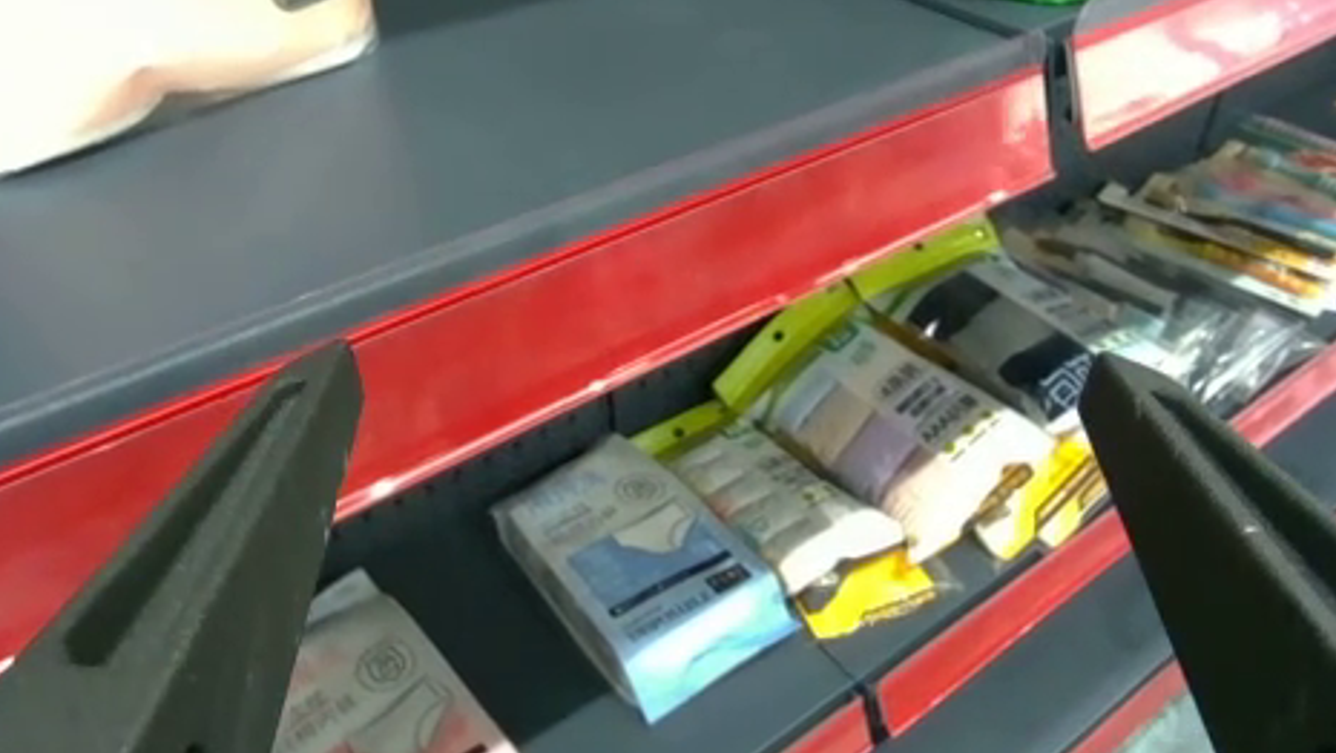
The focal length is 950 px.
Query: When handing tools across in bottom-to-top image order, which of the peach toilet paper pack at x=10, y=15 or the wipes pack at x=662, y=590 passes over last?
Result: The peach toilet paper pack.
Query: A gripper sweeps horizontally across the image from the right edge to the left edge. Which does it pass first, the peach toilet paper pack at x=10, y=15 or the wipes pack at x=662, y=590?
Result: The wipes pack.
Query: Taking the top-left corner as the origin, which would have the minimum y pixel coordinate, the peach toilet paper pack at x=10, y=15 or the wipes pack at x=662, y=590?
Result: The peach toilet paper pack.
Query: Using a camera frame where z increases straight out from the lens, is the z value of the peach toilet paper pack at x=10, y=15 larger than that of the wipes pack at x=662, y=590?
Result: No.
